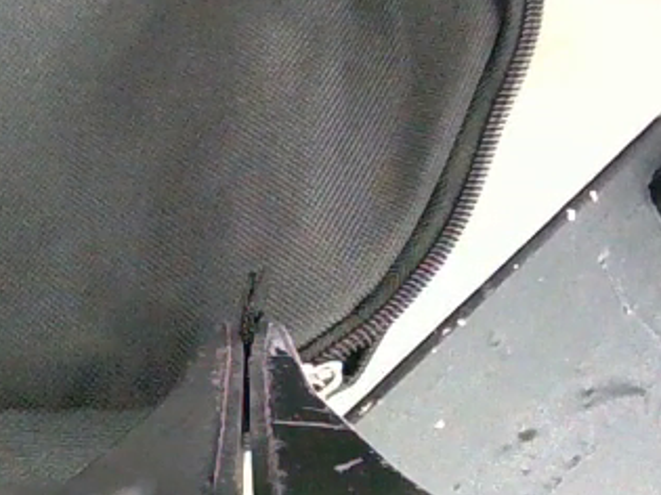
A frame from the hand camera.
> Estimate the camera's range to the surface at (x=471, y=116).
I'd estimate 241 mm.
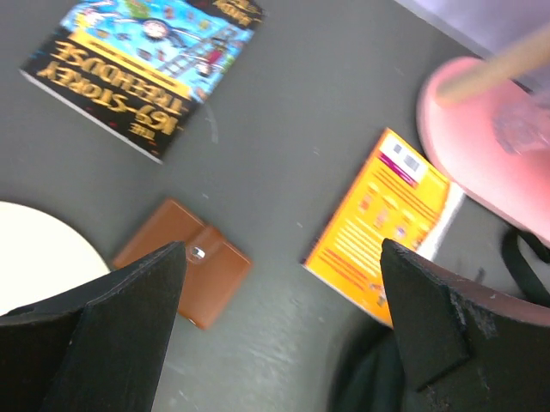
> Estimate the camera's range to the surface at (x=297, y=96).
I'd estimate 378 mm.
